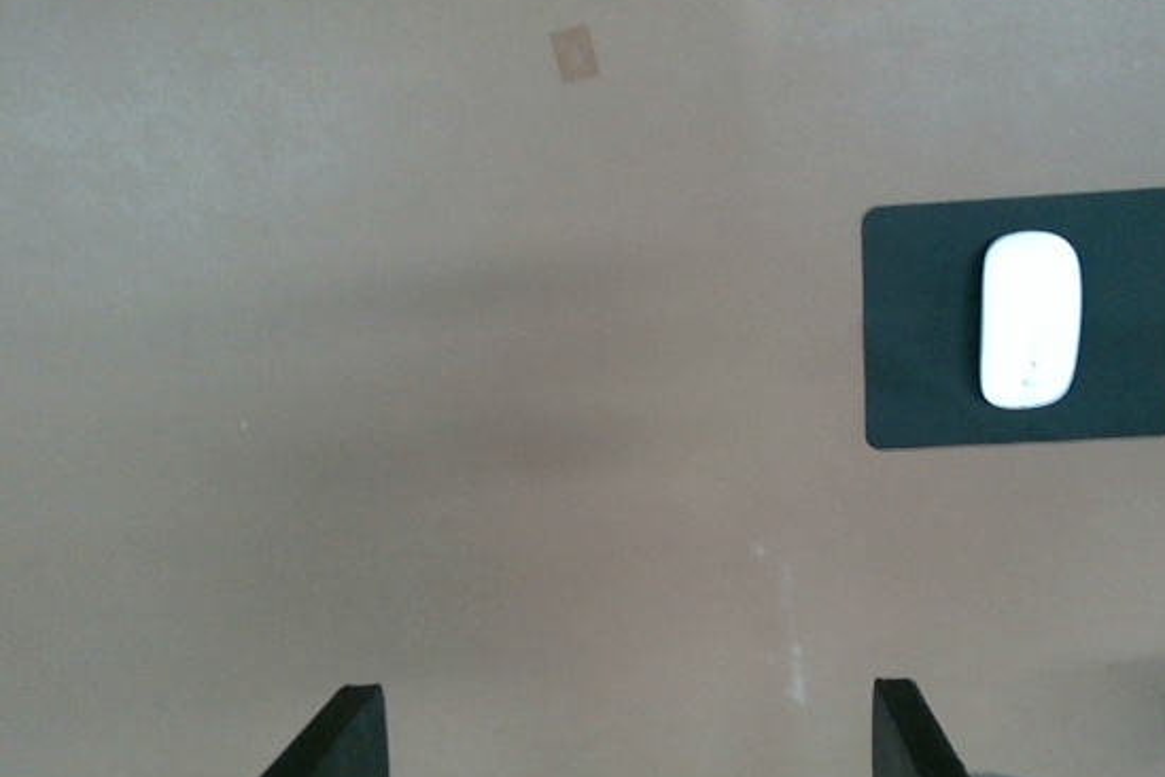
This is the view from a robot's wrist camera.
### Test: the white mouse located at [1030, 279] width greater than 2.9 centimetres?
Yes.

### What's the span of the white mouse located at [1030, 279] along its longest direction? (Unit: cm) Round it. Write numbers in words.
Eleven centimetres.

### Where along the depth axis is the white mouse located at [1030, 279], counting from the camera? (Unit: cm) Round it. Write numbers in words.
Fifty-one centimetres.

